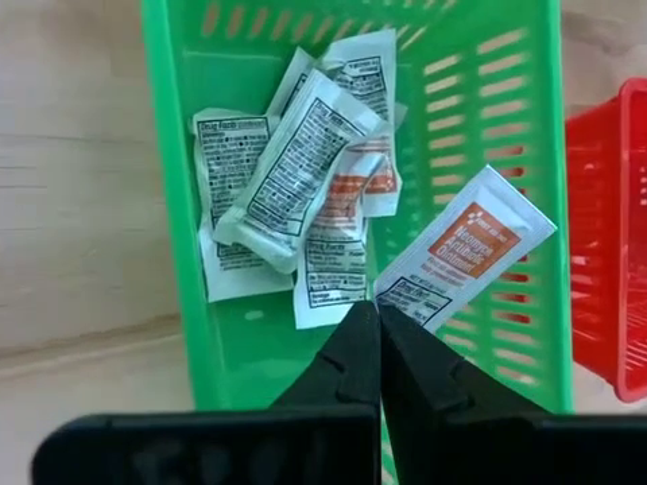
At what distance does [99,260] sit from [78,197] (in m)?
0.019

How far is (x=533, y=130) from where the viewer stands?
133 mm

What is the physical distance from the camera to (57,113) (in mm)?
127

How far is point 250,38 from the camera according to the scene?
140mm

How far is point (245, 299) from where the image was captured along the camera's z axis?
15.0 cm

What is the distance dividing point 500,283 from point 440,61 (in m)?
0.085

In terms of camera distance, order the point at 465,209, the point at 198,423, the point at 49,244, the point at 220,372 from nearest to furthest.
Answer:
the point at 198,423
the point at 465,209
the point at 49,244
the point at 220,372

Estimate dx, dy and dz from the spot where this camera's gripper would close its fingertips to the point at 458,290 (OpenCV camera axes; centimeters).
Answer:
(2.0, -0.8, 0.2)

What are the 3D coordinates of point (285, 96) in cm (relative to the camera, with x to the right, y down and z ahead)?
(-1.3, -4.9, 14.6)

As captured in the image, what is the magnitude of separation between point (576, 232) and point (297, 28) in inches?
5.03

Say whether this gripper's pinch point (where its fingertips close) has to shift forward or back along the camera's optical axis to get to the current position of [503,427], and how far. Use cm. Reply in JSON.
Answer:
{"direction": "back", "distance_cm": 6.7}

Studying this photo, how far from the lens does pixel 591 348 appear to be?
16.0 cm

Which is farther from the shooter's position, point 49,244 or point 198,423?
point 49,244

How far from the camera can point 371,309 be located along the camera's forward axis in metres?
0.101

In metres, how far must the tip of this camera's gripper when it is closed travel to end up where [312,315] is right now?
0.046

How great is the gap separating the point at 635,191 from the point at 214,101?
23.0 centimetres

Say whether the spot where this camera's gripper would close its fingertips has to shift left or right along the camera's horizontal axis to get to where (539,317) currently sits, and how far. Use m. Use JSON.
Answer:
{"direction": "right", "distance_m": 0.056}

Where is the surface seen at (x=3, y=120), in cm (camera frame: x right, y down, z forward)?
(-8.8, -3.3, 12.3)

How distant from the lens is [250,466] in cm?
3.7

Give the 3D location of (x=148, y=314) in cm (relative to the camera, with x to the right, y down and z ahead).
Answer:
(-5.5, 2.3, 14.0)

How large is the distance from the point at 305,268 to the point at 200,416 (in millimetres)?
111

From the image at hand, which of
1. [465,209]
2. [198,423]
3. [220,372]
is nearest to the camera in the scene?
[198,423]

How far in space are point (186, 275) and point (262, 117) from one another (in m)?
0.072

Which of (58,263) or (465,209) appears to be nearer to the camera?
(465,209)

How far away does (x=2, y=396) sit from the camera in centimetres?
12.6

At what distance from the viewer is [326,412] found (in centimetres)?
3.6

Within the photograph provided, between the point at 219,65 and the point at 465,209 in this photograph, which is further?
the point at 219,65
